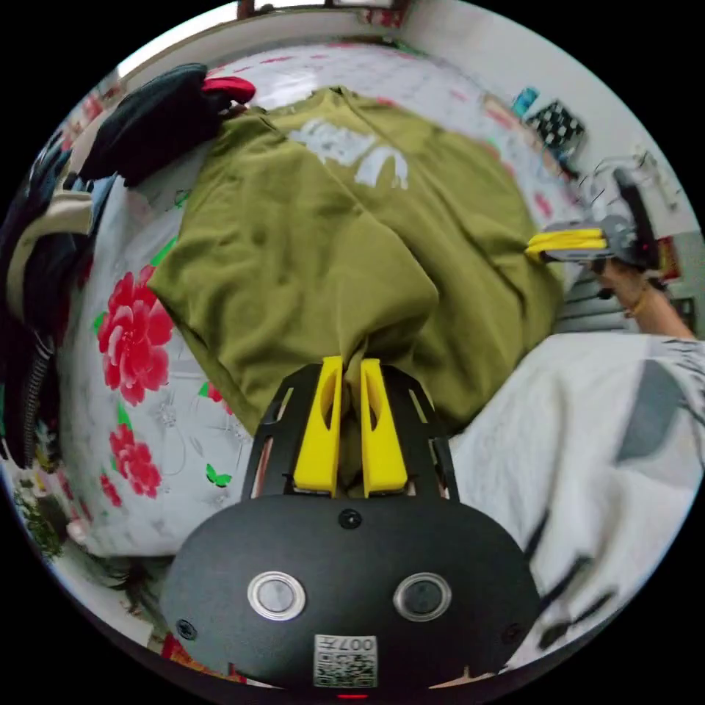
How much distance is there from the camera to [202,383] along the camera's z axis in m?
0.207

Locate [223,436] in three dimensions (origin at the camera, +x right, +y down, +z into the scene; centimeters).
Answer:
(-15.8, 9.4, 20.9)

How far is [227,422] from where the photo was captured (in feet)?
0.691

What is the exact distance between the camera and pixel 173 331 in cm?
20.1

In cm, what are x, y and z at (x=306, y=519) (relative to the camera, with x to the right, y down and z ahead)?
(-1.3, 4.4, 4.5)

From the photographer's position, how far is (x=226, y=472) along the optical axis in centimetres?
20.7

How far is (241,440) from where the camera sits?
0.694ft

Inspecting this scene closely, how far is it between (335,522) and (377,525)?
1.1cm

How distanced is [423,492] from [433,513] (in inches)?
0.42

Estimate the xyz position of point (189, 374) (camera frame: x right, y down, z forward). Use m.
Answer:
(-0.203, 0.019, 0.205)

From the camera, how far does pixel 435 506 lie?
1.90 inches

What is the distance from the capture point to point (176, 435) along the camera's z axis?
0.201 meters

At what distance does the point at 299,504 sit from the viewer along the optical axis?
48 millimetres

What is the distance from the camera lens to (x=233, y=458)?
209 millimetres
